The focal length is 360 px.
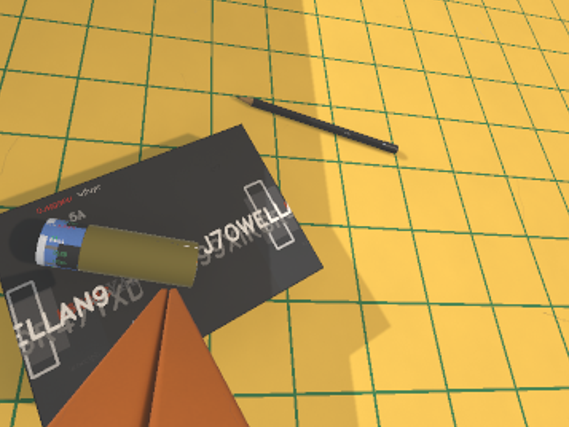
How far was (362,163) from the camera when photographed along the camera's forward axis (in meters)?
0.284

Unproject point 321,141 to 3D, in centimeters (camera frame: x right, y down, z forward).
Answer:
(2.5, -5.7, 27.6)

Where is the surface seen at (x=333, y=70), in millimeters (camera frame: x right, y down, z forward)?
(39, -121, 300)

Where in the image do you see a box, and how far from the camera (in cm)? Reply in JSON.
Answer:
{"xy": [156, 199], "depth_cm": 18.3}

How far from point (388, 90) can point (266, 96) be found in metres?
0.110

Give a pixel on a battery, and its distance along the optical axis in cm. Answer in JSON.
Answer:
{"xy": [117, 252], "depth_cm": 15.0}

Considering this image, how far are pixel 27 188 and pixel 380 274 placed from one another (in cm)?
23.0

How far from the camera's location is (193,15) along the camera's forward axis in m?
0.265

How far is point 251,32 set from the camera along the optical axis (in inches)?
11.06

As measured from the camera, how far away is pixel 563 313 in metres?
0.309

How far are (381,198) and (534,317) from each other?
125mm

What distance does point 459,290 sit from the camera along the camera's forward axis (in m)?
0.283

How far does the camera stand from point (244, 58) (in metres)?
0.272

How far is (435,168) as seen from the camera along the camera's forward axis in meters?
0.308

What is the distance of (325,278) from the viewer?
24.8cm

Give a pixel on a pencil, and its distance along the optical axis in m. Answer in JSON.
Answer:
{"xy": [321, 125], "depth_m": 0.272}
